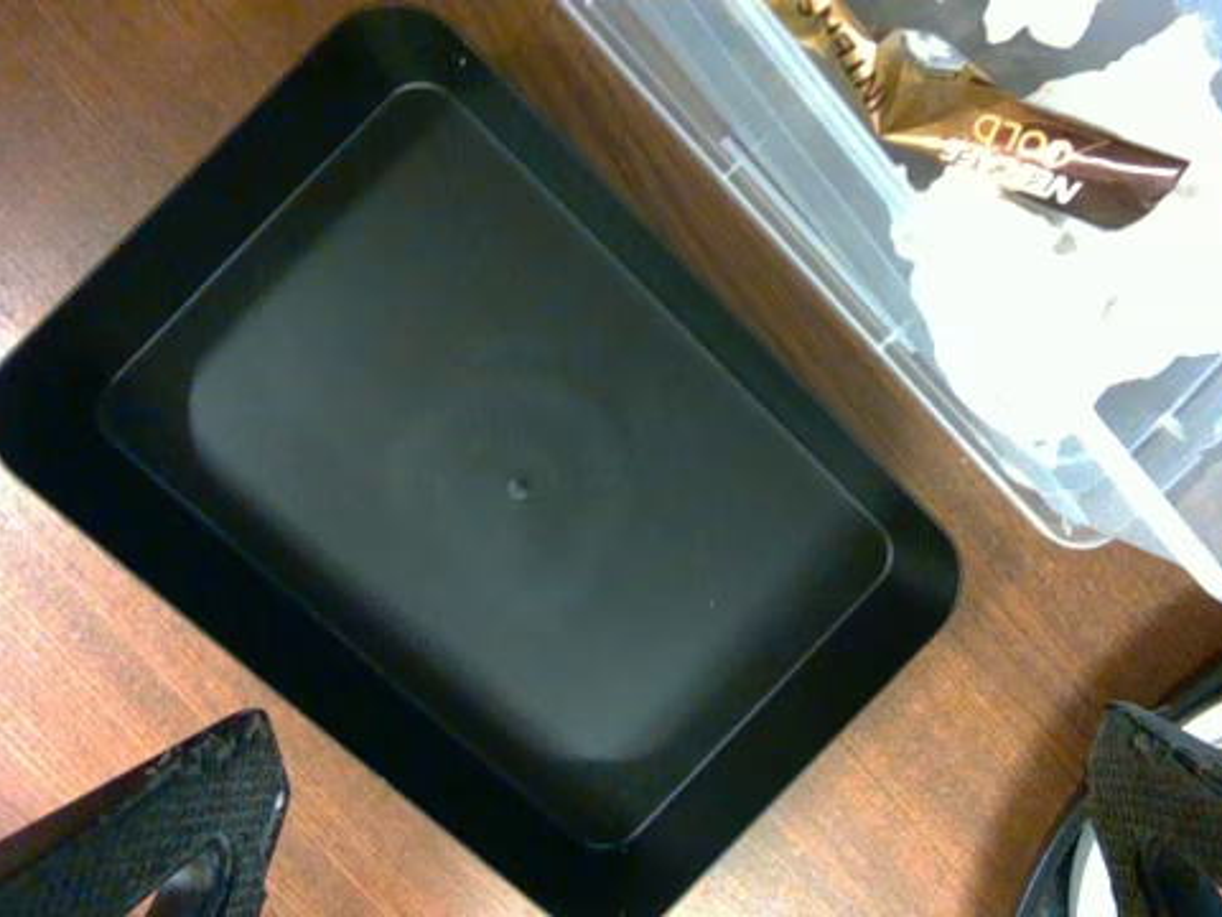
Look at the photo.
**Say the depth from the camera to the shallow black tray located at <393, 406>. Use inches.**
Roughly 11.5 inches.

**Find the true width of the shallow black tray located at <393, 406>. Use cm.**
It measures about 19.3 centimetres.

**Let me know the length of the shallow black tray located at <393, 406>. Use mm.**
Probably 275 millimetres.

